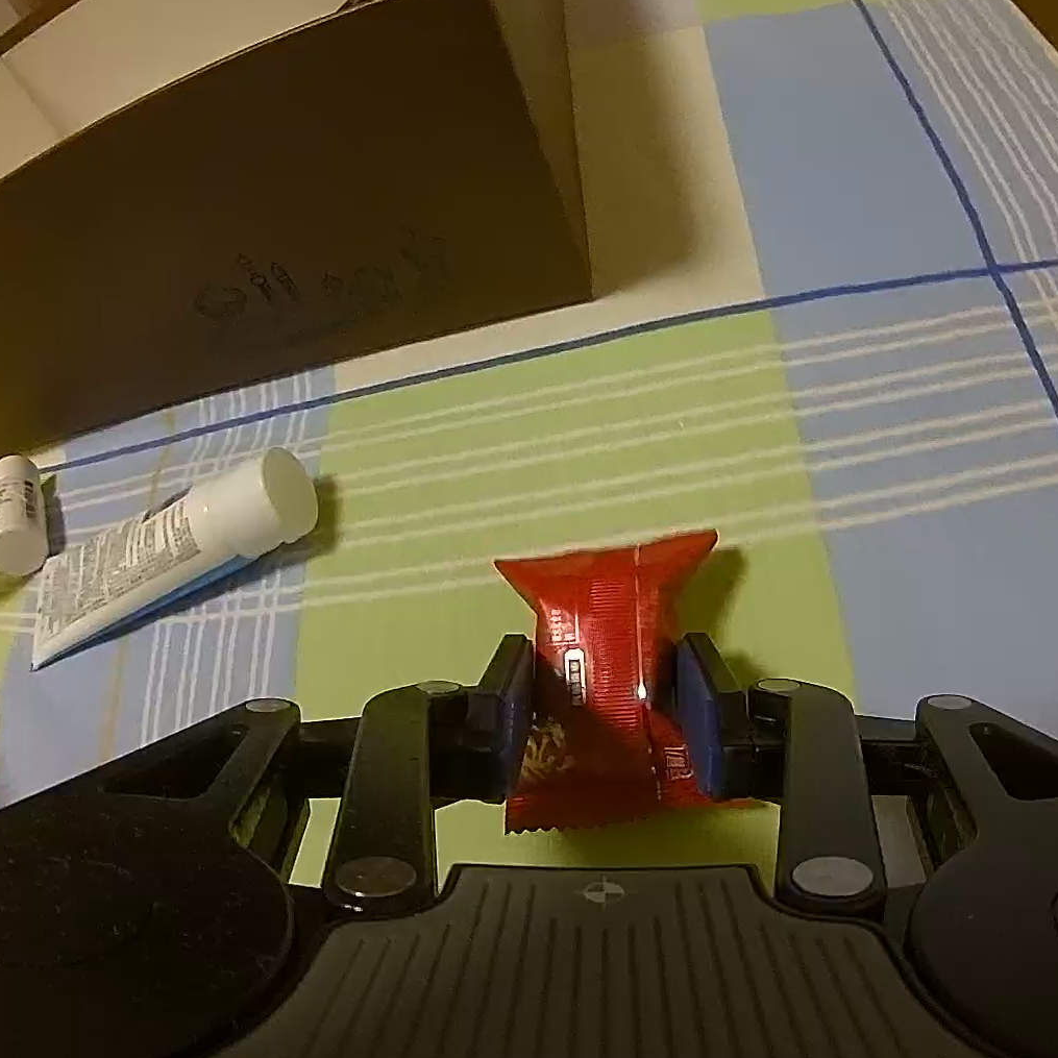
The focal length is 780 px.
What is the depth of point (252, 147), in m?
0.176
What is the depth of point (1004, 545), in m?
0.179
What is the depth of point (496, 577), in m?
0.206
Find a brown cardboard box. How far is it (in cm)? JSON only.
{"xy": [219, 170], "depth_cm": 18.0}
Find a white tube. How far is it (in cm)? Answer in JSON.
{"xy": [230, 518], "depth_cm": 20.6}
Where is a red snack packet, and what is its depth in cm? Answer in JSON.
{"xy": [601, 758], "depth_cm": 13.5}
